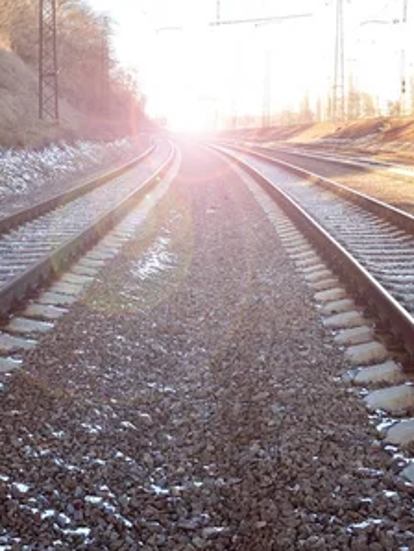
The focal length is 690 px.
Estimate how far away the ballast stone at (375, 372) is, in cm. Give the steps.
Opposite edges: (352, 380), (402, 370)
True span ≈ 33.1 cm
Apparent span = √((402 − 352)² + (380 − 370)²) = 51 px
Depth = focal length × true span / apparent span = 690 × 33.1 / 51 = 447.8 cm
